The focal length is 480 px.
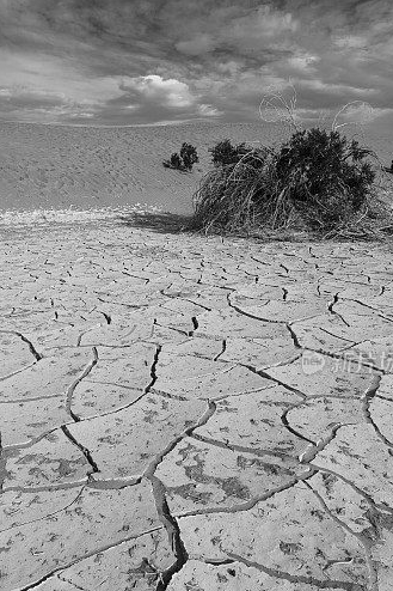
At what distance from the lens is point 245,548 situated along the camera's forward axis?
127 cm

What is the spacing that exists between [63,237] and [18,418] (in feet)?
15.1

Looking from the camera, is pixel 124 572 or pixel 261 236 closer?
pixel 124 572

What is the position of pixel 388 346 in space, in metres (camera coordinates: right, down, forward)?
(1.06, 0.29, 2.71)

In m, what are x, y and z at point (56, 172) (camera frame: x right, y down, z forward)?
(-3.47, -2.97, 12.24)

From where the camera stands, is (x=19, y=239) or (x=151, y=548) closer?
(x=151, y=548)

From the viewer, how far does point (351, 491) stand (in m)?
1.51

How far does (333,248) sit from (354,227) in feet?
2.85

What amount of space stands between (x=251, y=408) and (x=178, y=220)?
6.26 metres

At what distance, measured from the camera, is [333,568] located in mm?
1215

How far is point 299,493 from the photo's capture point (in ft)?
4.92

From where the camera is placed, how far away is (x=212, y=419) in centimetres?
193

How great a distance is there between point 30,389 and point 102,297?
1517 mm

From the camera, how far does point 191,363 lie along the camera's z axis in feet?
8.13

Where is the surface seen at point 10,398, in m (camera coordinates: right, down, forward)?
(-0.84, 0.46, 2.09)

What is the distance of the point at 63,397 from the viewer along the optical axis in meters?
2.10

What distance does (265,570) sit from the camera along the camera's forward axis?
1.21 m

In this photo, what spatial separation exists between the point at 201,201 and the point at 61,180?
6137mm

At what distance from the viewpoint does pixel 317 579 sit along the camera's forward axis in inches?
46.5

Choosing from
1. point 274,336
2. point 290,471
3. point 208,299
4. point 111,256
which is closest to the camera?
point 290,471

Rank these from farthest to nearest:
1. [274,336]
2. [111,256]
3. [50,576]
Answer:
[111,256], [274,336], [50,576]

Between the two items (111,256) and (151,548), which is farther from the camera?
(111,256)

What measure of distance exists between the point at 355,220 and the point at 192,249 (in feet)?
7.51
